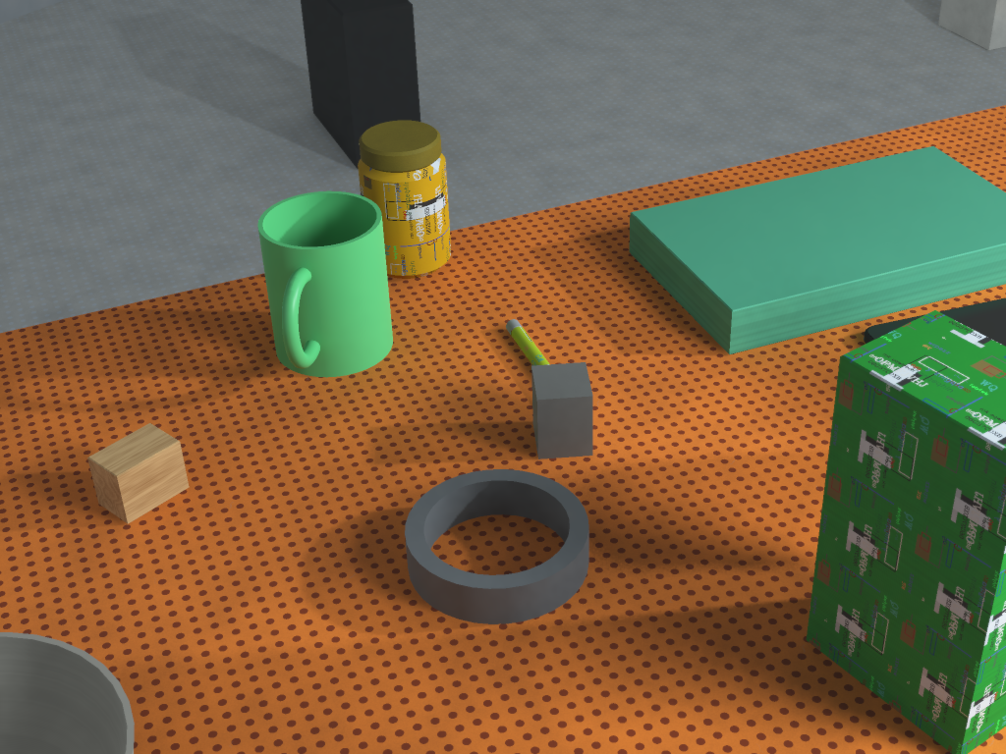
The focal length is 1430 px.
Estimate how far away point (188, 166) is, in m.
2.67
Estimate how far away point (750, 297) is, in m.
0.91
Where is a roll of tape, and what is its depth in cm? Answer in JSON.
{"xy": [504, 590], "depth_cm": 70.5}
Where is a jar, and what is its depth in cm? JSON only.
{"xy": [408, 194], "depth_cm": 96.3}
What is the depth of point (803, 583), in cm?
73.5
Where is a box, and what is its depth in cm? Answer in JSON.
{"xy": [826, 246], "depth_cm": 95.7}
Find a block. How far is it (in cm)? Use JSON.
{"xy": [562, 410], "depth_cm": 81.1}
